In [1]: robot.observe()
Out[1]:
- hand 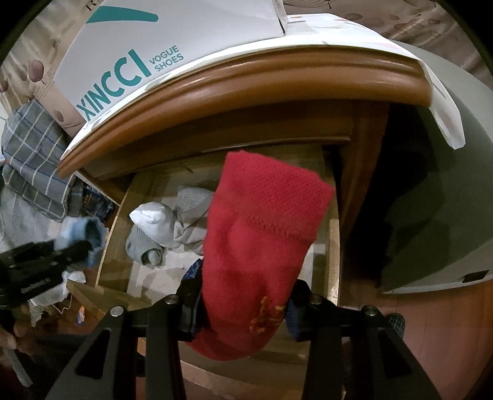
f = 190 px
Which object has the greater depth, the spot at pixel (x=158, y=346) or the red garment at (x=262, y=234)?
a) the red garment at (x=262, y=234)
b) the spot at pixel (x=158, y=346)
a) the red garment at (x=262, y=234)
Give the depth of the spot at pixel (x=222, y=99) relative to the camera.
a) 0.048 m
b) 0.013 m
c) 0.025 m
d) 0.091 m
d) 0.091 m
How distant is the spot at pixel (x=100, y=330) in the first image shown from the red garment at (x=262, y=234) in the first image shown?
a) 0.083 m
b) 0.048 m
a) 0.083 m
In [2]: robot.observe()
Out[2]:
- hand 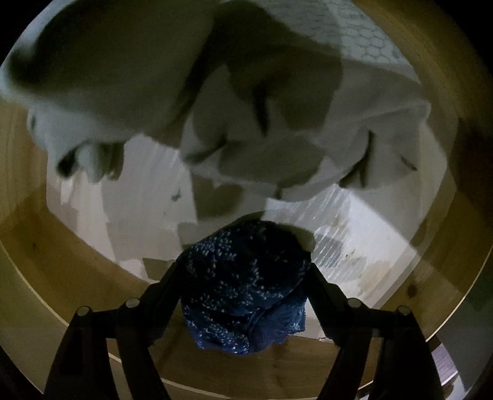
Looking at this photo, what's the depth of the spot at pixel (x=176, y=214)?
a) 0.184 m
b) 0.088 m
b) 0.088 m
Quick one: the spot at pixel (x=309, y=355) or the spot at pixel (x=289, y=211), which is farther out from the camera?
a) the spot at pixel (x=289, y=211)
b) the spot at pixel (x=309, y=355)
b) the spot at pixel (x=309, y=355)
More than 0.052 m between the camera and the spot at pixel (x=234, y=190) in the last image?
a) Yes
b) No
a) Yes
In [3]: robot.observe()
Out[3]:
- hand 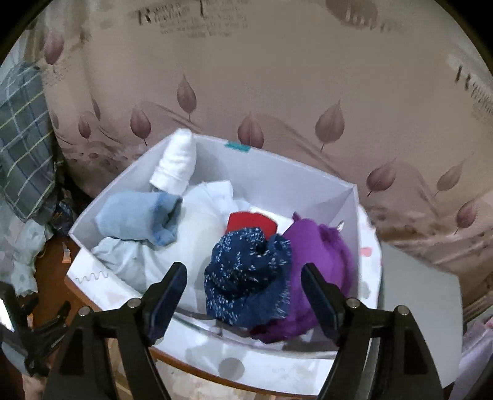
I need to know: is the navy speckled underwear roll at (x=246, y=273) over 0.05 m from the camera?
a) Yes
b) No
a) Yes
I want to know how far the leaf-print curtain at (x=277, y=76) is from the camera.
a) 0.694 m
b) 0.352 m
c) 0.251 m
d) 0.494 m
c) 0.251 m
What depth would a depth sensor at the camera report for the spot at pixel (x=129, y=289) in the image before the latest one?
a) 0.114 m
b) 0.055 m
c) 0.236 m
a) 0.114 m
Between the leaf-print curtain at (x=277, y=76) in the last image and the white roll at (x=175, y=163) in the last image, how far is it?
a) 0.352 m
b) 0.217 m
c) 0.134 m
b) 0.217 m
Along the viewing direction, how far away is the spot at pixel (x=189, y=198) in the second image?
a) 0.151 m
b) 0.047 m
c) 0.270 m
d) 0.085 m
d) 0.085 m
